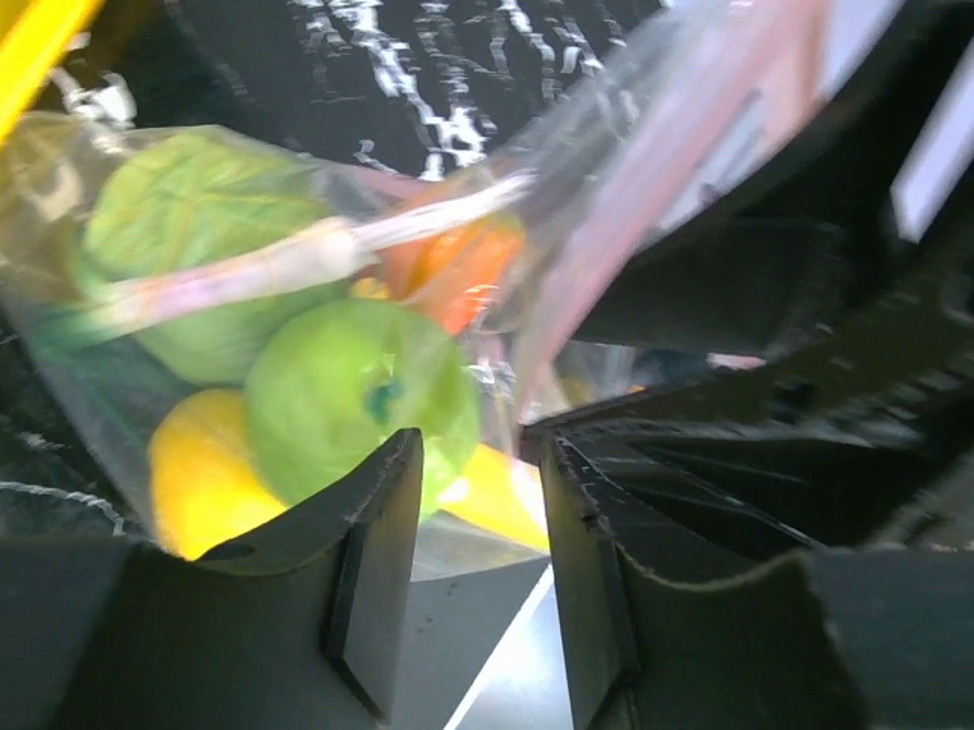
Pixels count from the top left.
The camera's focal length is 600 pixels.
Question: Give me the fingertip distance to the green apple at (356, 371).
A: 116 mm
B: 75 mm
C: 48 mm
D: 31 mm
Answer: C

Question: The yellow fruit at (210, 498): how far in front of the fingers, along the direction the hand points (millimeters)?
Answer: 16 mm

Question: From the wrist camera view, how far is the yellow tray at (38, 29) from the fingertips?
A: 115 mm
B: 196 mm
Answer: B

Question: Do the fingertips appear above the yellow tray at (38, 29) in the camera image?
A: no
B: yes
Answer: A

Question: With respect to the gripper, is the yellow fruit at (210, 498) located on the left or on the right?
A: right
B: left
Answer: B

